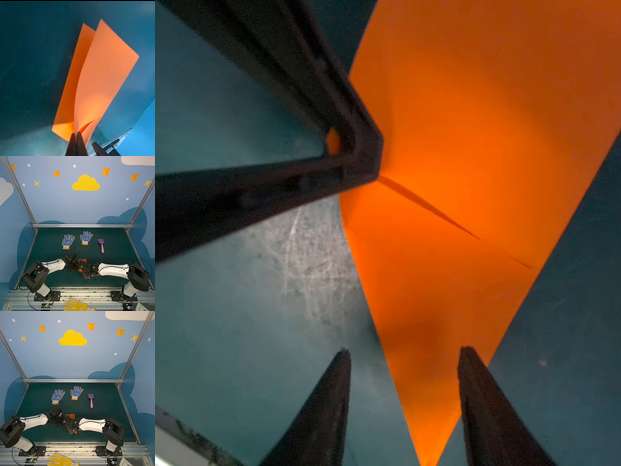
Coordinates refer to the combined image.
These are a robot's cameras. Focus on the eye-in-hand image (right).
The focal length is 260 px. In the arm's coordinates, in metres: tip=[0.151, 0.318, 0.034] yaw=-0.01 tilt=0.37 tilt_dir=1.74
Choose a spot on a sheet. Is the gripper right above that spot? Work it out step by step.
Sheet: pixel (466, 140)
Where the gripper would land: (399, 330)
Offset right in the picture ≈ 0.027 m
Offset up in the picture ≈ 0.076 m
Picture right, in the arm's axes = (cos(yaw), sin(yaw)) = (cos(-0.01), sin(-0.01)) = (1.000, -0.010)
Picture up, in the arm's axes = (-sin(yaw), cos(yaw)) = (0.010, 1.000)
Move = offset right · picture right + offset up · picture up = 0.027 · (1.000, -0.010) + 0.076 · (0.010, 1.000) = (0.028, 0.076) m
Goal = tip + move = (0.151, 0.318) + (0.028, 0.076) = (0.179, 0.394) m
Length of the move = √(0.028² + 0.076²) = 0.081 m
Lined up (within 0.02 m)? 0.081 ≥ 0.02, so no
